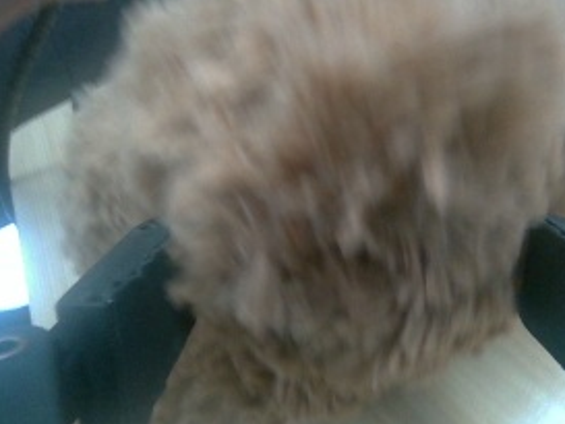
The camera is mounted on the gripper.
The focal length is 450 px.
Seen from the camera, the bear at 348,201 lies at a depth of 8.2 cm.
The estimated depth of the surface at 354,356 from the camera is 8.8 cm.
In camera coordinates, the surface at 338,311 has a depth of 8.5 cm.
